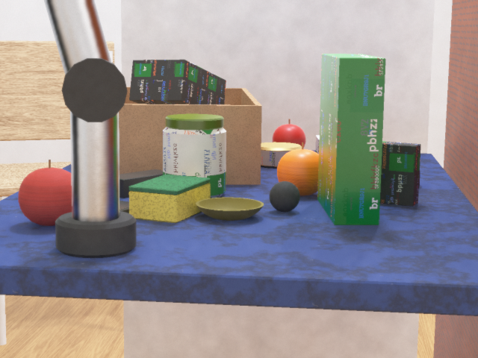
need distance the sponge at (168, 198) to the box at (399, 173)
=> 0.33 m
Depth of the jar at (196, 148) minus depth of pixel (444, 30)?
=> -3.33 m
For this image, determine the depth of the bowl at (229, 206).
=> 1.15 m
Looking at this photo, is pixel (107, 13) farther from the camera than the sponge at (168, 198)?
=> Yes
